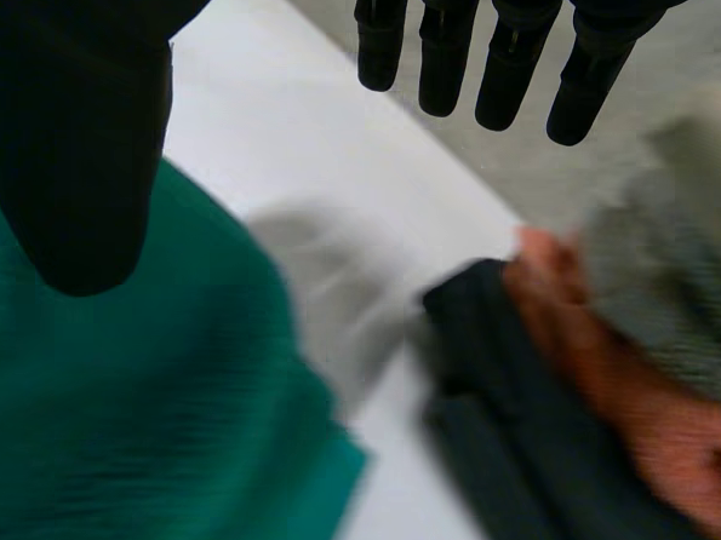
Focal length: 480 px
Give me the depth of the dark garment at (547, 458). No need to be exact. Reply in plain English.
Approximately 16 centimetres.

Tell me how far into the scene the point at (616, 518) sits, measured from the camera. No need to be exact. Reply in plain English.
The depth is 15 centimetres.

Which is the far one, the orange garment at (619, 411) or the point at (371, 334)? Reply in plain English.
The point at (371, 334) is the farther one.

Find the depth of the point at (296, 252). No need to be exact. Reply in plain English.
It's roughly 22 centimetres from the lens.

